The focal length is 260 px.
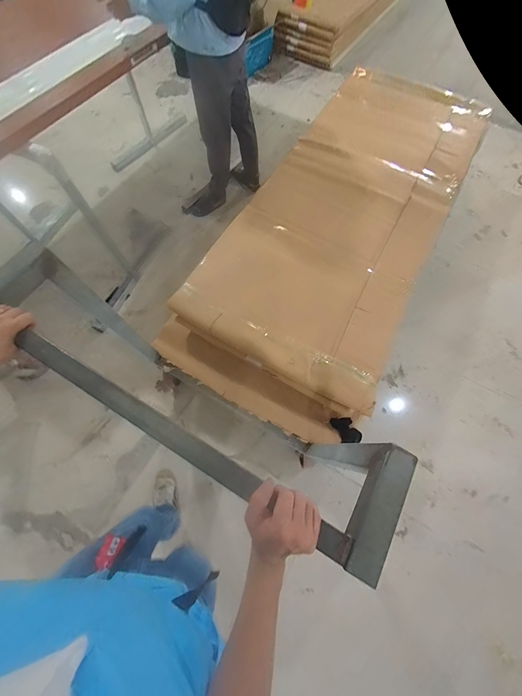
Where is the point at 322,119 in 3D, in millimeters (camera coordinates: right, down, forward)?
(385, -1436, 1661)

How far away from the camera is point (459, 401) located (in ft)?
5.135

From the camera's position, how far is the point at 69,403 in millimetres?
1459

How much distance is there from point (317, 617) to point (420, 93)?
9.883 feet

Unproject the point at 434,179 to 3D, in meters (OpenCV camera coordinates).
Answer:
(0.931, -0.902, 1.420)

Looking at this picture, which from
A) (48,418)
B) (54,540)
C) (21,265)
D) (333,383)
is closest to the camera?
(21,265)

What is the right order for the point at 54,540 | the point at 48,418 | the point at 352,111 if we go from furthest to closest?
the point at 352,111 → the point at 48,418 → the point at 54,540

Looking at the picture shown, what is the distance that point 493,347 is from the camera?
1695 mm

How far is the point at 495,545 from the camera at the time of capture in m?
1.272

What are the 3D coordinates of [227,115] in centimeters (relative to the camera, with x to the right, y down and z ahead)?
(-19.2, -133.0, 151.5)

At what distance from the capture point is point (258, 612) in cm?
37.4

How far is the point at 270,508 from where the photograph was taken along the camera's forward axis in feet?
1.257

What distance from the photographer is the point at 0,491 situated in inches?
51.41

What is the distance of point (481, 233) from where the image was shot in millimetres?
2003

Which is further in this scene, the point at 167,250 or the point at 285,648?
the point at 167,250

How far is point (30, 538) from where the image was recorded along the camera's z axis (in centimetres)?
122.1

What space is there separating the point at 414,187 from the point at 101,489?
7.344 feet

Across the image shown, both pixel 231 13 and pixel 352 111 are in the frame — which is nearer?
pixel 231 13

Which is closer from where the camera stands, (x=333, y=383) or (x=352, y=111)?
(x=333, y=383)

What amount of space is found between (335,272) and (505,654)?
6.183ft

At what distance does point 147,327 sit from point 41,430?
79.8cm

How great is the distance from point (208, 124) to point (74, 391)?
178.7 centimetres

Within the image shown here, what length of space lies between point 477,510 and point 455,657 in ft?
2.142
